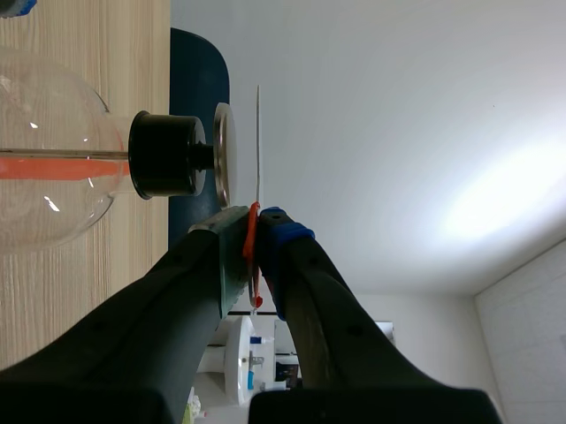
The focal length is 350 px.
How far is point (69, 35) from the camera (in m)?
0.28
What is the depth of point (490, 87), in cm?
102.0
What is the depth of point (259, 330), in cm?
239.9
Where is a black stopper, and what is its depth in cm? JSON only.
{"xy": [170, 155], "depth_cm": 13.8}
